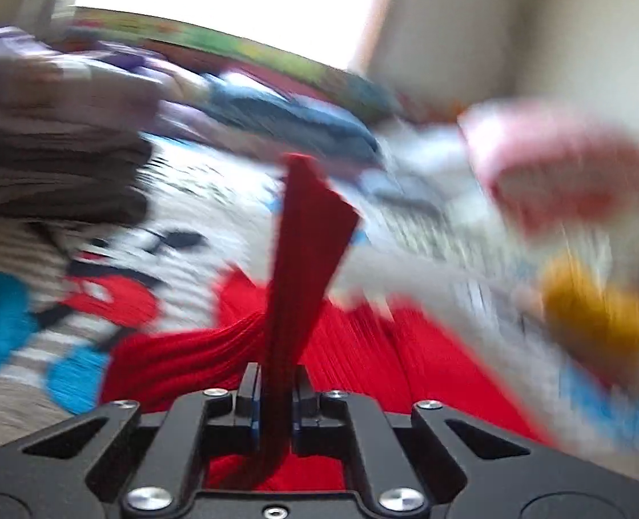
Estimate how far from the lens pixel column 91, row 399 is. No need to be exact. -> The camera is 8 inches from pixel column 91, row 399.
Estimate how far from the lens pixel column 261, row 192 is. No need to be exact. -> The camera is 33 inches from pixel column 261, row 192.
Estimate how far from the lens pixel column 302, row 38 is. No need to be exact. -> The camera is 67 inches from pixel column 302, row 38.
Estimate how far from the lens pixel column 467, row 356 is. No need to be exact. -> The camera is 14 inches from pixel column 467, row 356.
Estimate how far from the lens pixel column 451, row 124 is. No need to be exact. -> The camera is 75 inches from pixel column 451, row 124.
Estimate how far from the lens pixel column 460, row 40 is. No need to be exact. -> The camera is 71 inches from pixel column 460, row 40.
